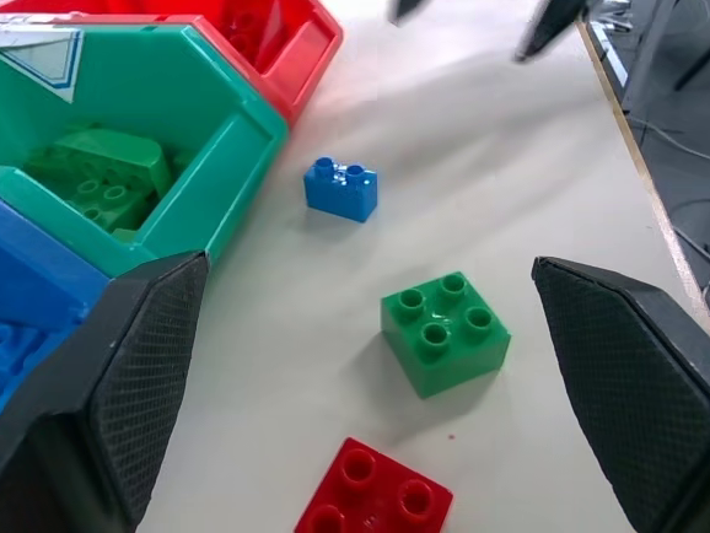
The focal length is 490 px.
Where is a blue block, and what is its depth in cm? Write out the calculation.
Pixel: (339, 189)
Opposite edges: (304, 176), (375, 198)
Size in the image = √((375 − 304)² + (198 − 176)²) = 74 px
True size ≈ 3.7 cm
Distance from the camera = focal length × true size / size in the image = 490 × 3.7 / 74 = 24.5 cm
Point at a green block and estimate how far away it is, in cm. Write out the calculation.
Pixel: (445, 337)
Opposite edges: (425, 282), (465, 381)
Size in the image = √((465 − 425)² + (381 − 282)²) = 107 px
True size ≈ 3.7 cm
Distance from the camera = focal length × true size / size in the image = 490 × 3.7 / 107 = 16.9 cm
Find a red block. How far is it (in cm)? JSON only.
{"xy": [369, 493], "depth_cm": 12.8}
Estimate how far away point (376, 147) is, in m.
0.285
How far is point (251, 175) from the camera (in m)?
0.223
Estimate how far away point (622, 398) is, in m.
0.072
